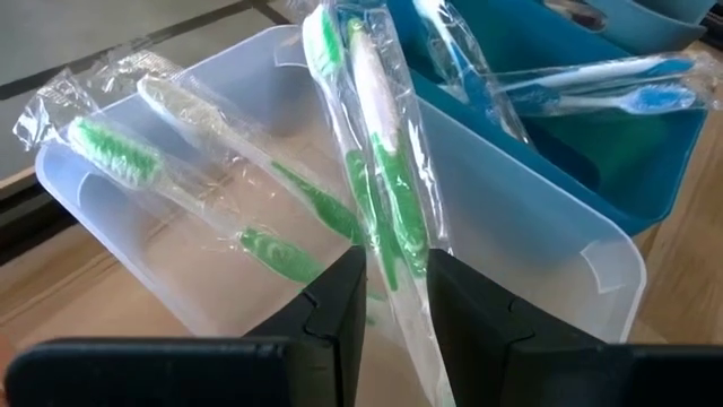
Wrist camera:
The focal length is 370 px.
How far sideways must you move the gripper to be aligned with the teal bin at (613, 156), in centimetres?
15.7 centimetres to the right, roughly.
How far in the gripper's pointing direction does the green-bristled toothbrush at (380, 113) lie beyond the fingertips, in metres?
Approximately 0.061 metres.
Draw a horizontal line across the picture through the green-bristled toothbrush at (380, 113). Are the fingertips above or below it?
In the picture, the fingertips are below the green-bristled toothbrush at (380, 113).
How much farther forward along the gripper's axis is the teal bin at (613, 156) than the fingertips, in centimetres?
About 14.4 centimetres.
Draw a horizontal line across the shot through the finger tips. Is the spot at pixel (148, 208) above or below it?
The spot at pixel (148, 208) appears above the finger tips in the shot.
